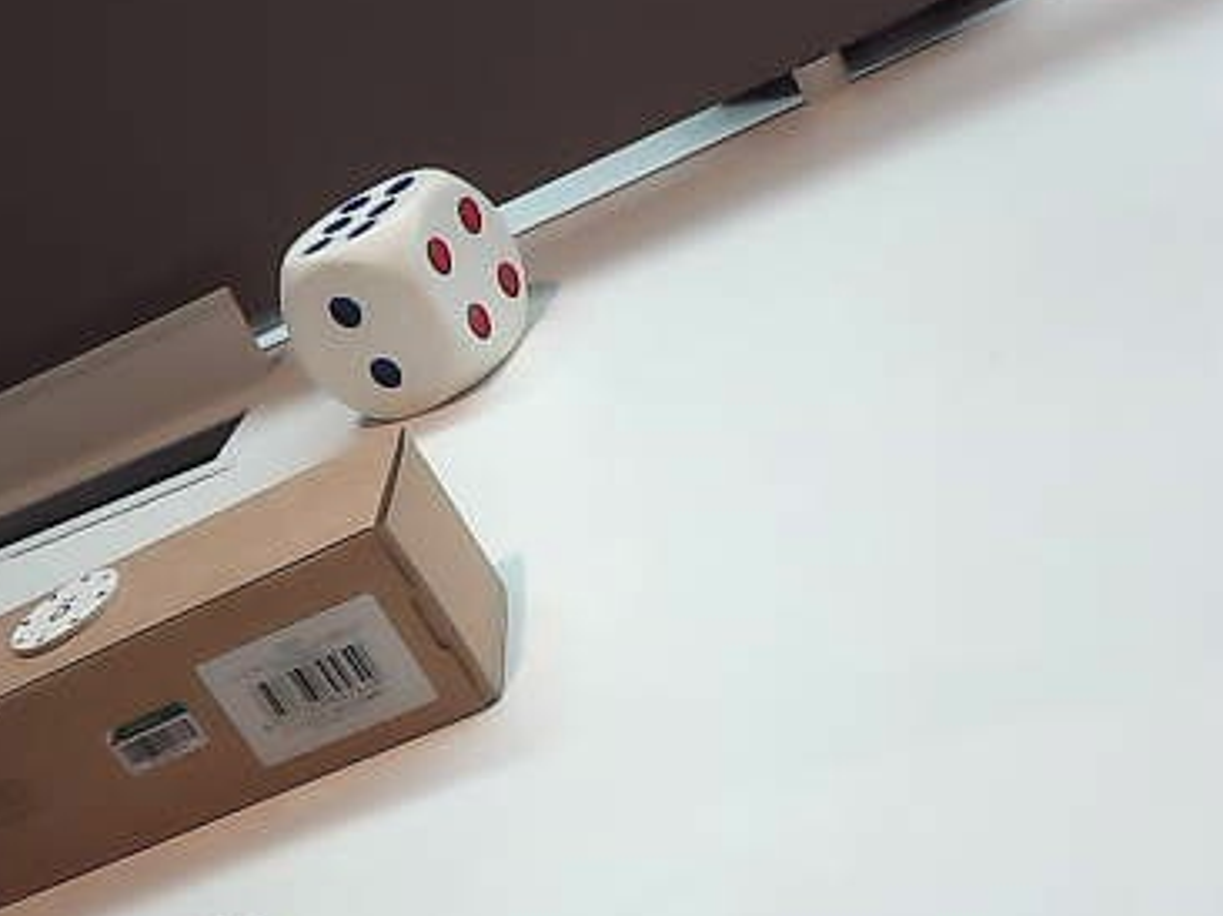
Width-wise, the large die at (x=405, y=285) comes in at 11cm.
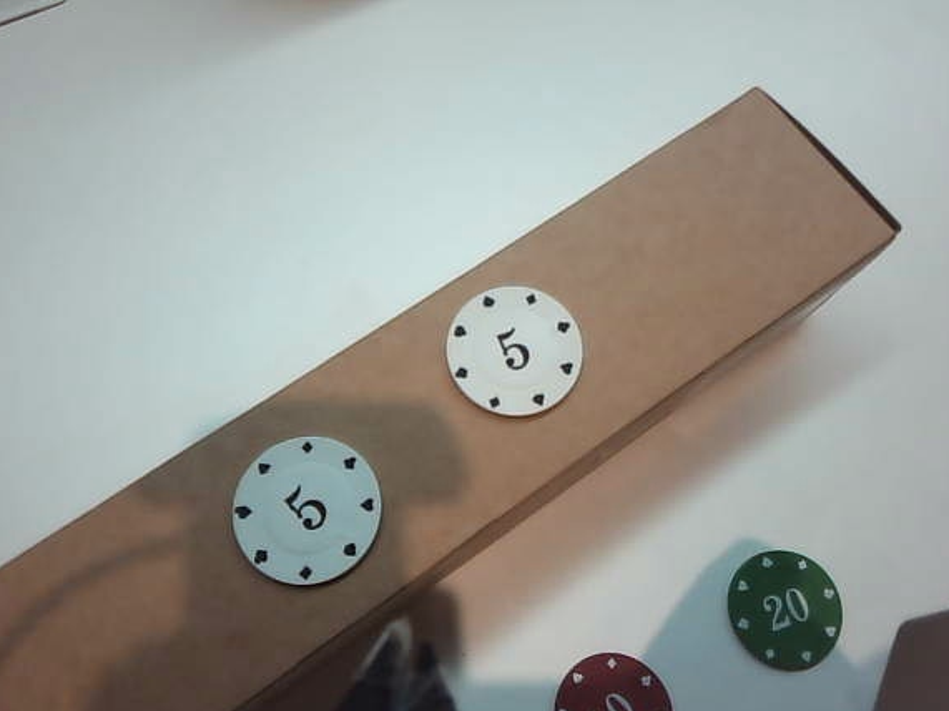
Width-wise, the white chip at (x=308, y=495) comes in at 4cm.
